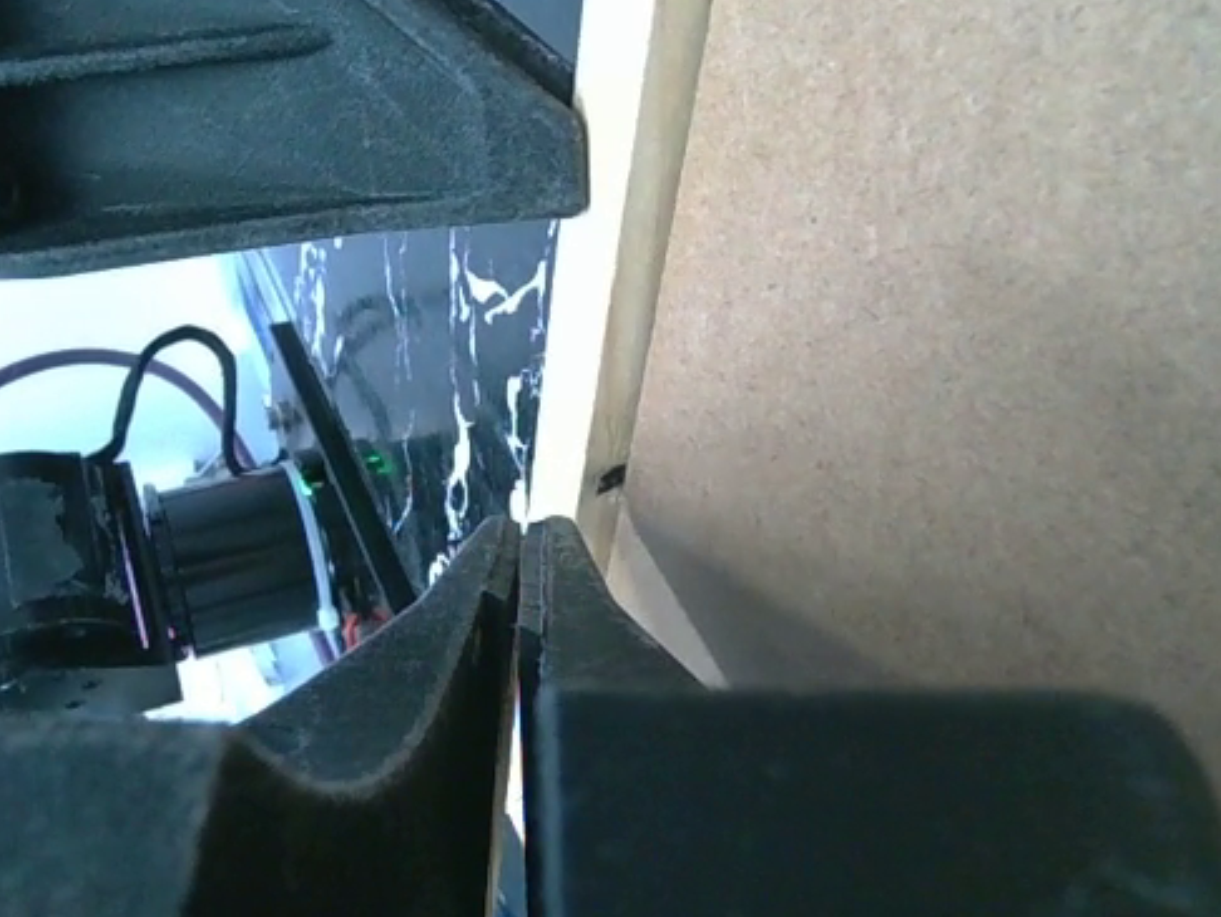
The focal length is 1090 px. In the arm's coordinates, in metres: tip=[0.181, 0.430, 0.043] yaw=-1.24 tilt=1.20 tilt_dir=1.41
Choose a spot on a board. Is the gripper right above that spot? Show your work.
Board: at (1144, 300)
Going straight down, the gripper lands at: (652, 508)
Offset right in the image ≈ 0.069 m
Offset up in the image ≈ 0.053 m
Image right, in the arm's axes = (cos(yaw), sin(yaw)) = (cos(-1.24), sin(-1.24)) = (0.325, -0.946)
Image up, in the arm's axes = (-sin(yaw), cos(yaw)) = (0.946, 0.325)
Move = offset right × image right + offset up × image up = 0.069 × (0.325, -0.946) + 0.053 × (0.946, 0.325) = (0.073, -0.048) m
New position = tip + move = (0.181, 0.430) + (0.073, -0.048) = (0.254, 0.382) m
Length of the move = √(0.073² + (-0.048)²) = 0.087 m
Lined up (within 0.02 m)? 0.087 ≥ 0.02, so no
